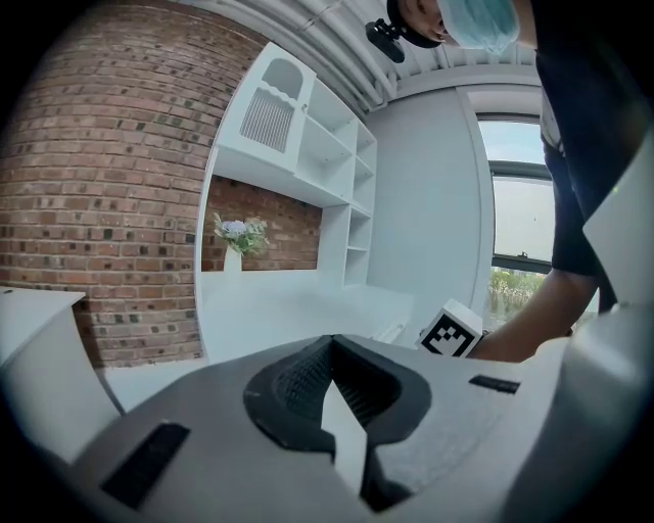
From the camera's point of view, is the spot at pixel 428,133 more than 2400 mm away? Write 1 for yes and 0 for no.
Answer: 0
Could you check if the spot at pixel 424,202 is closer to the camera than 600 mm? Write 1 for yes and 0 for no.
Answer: 0
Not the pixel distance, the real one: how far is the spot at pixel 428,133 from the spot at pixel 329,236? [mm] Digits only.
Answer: 1382
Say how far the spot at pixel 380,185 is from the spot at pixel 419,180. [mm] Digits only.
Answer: 369
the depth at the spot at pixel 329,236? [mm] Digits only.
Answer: 989
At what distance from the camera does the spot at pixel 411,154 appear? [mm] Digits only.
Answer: 1167
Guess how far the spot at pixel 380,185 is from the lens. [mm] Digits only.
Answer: 1376
